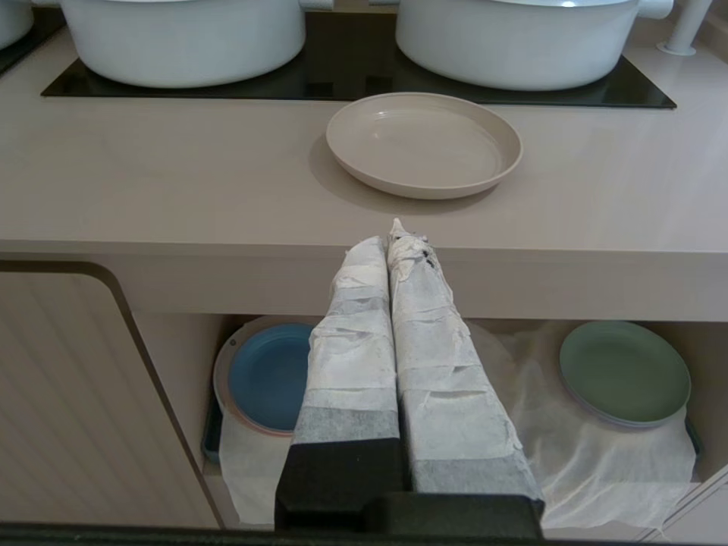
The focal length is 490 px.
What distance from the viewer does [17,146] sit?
49.5cm

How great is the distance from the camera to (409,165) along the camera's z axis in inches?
19.44

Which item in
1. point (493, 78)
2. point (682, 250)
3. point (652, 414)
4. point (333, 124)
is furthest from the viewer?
point (652, 414)

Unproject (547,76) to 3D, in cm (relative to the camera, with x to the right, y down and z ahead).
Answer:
(22.6, -24.4, 60.7)

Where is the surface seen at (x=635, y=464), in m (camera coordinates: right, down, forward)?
(0.419, 0.296, 0.758)

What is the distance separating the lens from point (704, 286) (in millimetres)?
445

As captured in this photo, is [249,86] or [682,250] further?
[249,86]

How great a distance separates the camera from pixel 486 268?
425 mm

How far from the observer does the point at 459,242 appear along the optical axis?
414mm

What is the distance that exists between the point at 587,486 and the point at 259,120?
718mm

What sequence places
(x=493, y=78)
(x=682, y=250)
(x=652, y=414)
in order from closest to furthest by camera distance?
1. (x=682, y=250)
2. (x=493, y=78)
3. (x=652, y=414)

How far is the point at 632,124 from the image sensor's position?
578 millimetres

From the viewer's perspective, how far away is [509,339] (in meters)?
0.866

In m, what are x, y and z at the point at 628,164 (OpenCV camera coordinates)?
(0.276, -0.113, 0.514)

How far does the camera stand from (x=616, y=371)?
814 millimetres

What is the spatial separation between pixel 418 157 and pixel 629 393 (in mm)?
559

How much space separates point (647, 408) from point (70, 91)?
935mm

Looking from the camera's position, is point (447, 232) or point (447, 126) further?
point (447, 126)

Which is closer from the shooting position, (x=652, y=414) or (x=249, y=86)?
(x=249, y=86)

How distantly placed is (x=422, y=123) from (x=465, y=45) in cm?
13.1

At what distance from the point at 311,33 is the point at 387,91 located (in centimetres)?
22.1

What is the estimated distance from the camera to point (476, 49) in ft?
1.961

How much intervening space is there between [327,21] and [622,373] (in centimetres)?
75.3
